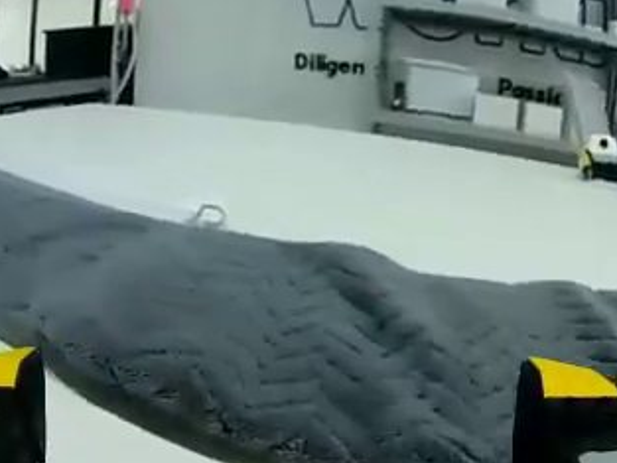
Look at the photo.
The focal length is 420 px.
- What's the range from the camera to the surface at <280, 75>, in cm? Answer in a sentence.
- The camera sees the surface at <280, 75> at a depth of 256.0 cm.
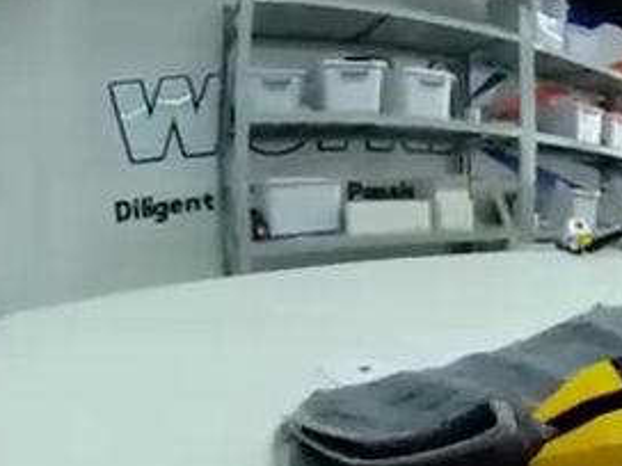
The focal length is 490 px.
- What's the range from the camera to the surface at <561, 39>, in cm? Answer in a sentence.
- The camera sees the surface at <561, 39> at a depth of 256.6 cm.
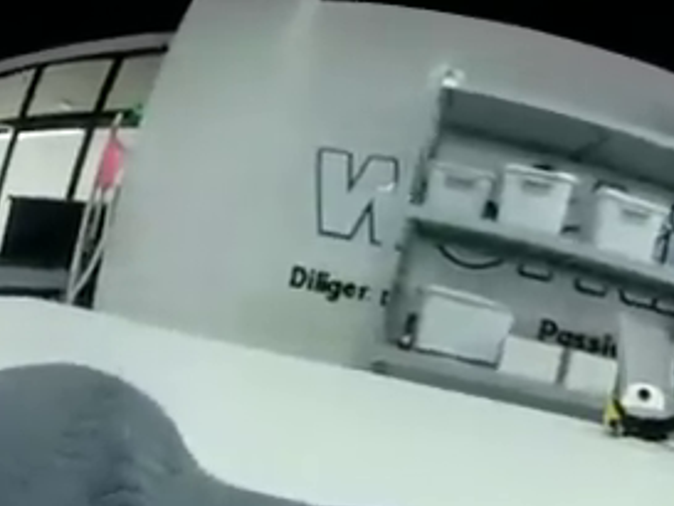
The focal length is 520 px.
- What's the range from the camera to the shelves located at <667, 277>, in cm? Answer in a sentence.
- The camera sees the shelves located at <667, 277> at a depth of 173.0 cm.
